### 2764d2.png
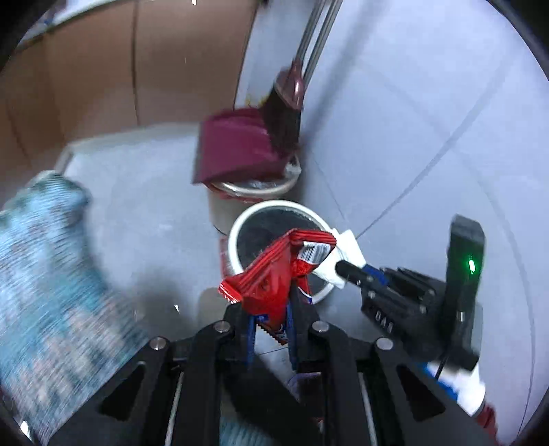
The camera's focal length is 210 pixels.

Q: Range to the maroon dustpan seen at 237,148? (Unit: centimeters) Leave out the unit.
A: 49.4
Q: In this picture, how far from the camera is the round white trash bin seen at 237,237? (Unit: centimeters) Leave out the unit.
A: 42.4
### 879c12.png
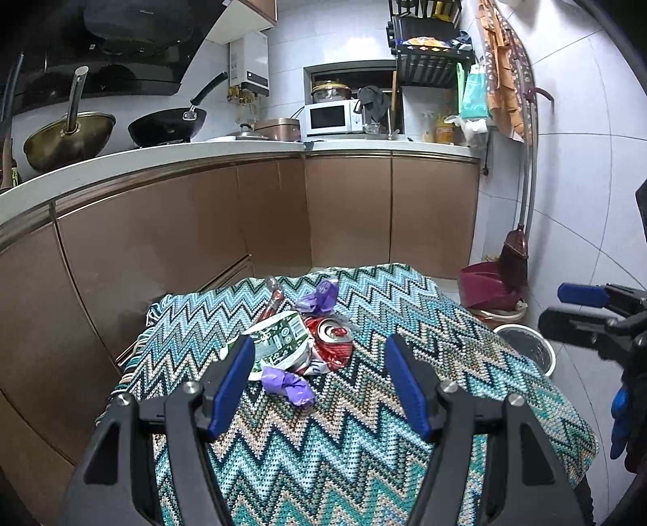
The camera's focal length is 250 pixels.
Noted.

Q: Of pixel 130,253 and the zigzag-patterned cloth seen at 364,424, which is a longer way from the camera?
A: pixel 130,253
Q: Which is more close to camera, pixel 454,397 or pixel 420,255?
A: pixel 454,397
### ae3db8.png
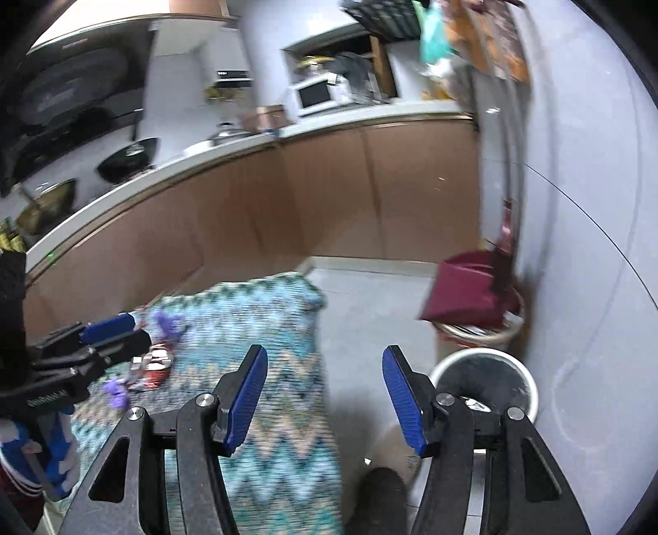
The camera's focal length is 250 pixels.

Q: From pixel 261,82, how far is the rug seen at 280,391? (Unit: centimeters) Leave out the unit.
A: 199.1
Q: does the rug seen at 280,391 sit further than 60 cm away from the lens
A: No
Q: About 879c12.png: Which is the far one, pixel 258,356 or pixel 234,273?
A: pixel 234,273
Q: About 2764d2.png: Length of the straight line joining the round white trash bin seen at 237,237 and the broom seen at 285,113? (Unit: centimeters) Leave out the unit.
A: 27.2
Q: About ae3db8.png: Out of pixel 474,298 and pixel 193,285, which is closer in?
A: pixel 474,298
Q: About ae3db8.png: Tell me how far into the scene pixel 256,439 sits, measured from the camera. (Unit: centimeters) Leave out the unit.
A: 24.2
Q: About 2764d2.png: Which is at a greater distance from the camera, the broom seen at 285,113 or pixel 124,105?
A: pixel 124,105
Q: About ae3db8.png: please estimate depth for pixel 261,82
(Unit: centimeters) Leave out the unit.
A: 136.3
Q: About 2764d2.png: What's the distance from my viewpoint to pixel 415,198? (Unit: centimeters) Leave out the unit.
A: 28.4
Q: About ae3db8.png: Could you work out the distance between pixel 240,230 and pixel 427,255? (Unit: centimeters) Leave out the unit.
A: 84.0
